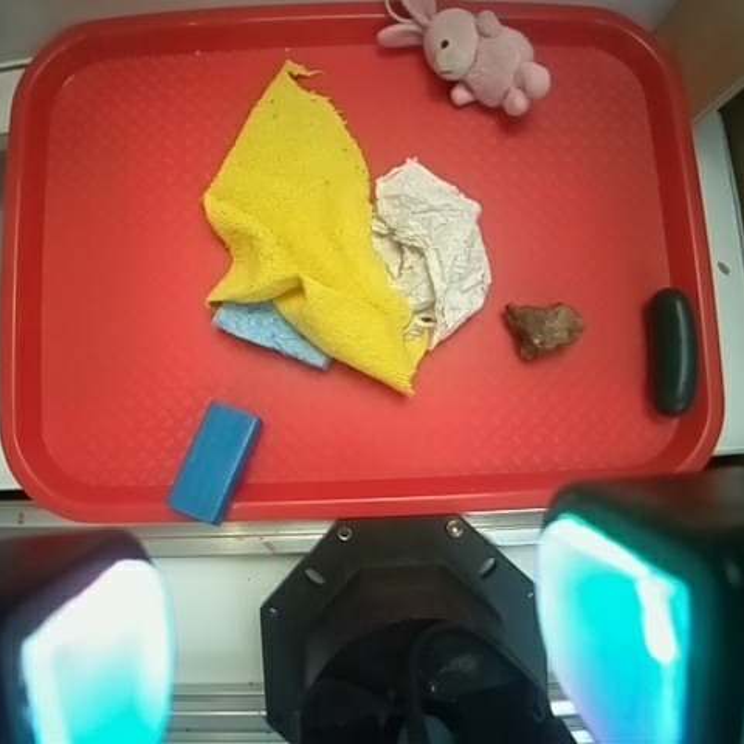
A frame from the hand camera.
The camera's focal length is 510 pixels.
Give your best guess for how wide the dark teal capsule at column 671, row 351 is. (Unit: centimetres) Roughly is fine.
3 cm
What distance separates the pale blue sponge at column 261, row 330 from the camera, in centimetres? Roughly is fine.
29 cm
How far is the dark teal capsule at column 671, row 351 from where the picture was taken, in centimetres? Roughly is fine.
29 cm
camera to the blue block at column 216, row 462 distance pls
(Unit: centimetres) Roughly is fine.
28 cm
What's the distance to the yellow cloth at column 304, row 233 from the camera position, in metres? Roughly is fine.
0.29 m
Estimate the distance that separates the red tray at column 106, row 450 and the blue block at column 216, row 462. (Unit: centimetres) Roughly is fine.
7 cm
